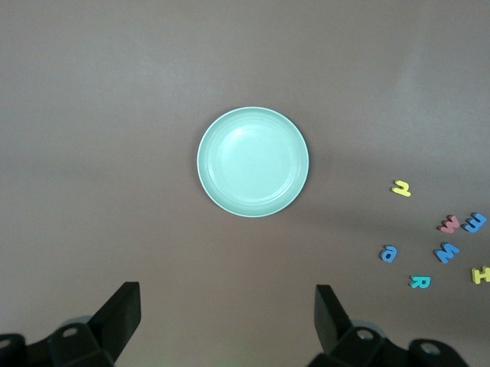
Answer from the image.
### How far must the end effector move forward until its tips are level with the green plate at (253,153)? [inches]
15.4 in

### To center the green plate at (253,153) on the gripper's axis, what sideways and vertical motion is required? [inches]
right by 0.8 in; up by 3.5 in

